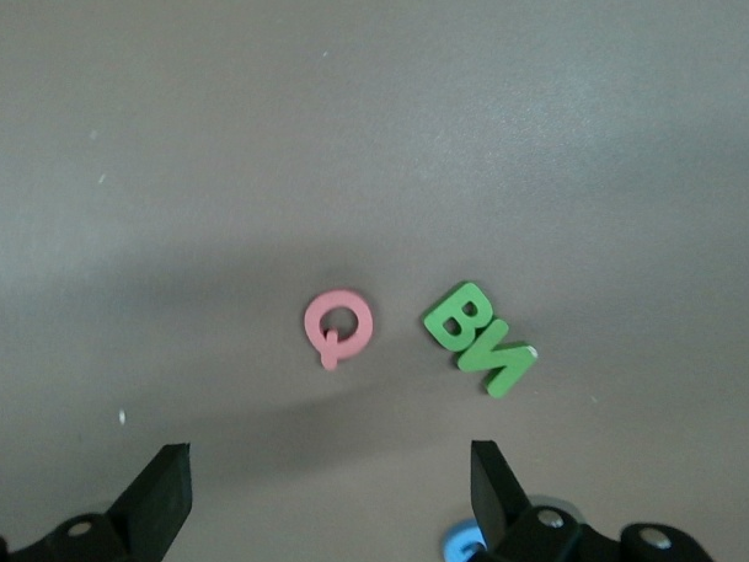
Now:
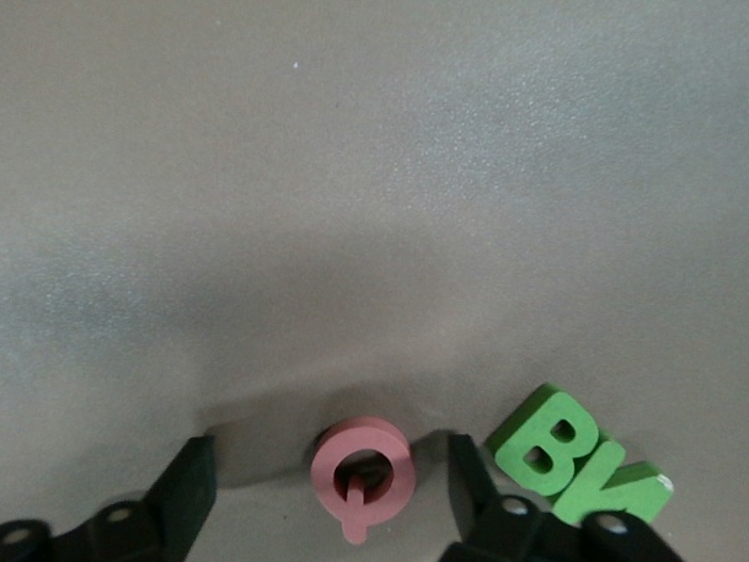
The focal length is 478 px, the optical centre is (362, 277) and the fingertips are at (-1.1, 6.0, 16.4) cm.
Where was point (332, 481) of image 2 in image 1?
[318, 324]
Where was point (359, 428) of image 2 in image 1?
[339, 292]
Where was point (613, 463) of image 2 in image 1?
[500, 334]
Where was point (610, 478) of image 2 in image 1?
[497, 344]
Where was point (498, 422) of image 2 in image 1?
[430, 303]
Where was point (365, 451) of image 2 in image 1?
[341, 307]
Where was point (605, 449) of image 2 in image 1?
[496, 324]
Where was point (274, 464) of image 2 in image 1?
[280, 313]
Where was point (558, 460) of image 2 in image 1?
[465, 328]
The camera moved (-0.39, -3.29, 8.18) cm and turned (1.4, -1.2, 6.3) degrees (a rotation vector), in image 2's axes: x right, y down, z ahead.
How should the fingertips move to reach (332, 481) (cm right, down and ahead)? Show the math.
Match in image 1: (318, 324)
Lens distortion: small
With the camera's turn undone = (318, 324) rotated by (-1.4, 1.2, -6.3) degrees = (334, 340)
Shift in y = 340 − 481 = -141 px
Pixels from centre = 340 − 277 = 63 px
Depth = (focal length × move down − pixels from centre × move ahead) / shift = (478 × (-3.29) − 63 × 8.18) / (-141) = (-1572.62 − 515.34) / (-141) = -2087.96 / (-141) = 14.8 cm
Right of the camera = (x − centre x) × depth / focal length = (332 − 362) × 14.8 / 478 = -0.9 cm
Down from the camera = (y − centre y) × depth / focal length = (481 − 277) × 14.8 / 478 = 6.3 cm
From the fingertips = (right, down, depth) − fingertips = (-0.9, 6.3, 14.8) − (-1.1, 6.0, 16.4) = (0.2, 0.3, -1.6) cm
Would closing now pinch that exact spot? yes
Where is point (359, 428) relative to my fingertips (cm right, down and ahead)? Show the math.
Match in image 1: (339, 292)
Lens distortion: small
With the camera's turn undone = (339, 292) rotated by (-1.4, 1.2, -6.3) degrees = (351, 306)
Shift in y = 306 − 428 = -122 px
Pixels from centre = 306 − 277 = 29 px
Depth = (focal length × move down − pixels from centre × move ahead) / shift = (478 × (-3.29) − 29 × 8.18) / (-122) = (-1572.62 − 237.22) / (-122) = -1809.84 / (-122) = 14.8 cm
Right of the camera = (x − centre x) × depth / focal length = (359 − 362) × 14.8 / 478 = -0.1 cm
Down from the camera = (y − centre y) × depth / focal length = (428 − 277) × 14.8 / 478 = 4.7 cm
From the fingertips = (right, down, depth) − fingertips = (-0.1, 4.7, 14.8) − (-1.1, 6.0, 16.4) = (1.0, -1.3, -1.6) cm
Would closing now pinch that exact spot? maybe
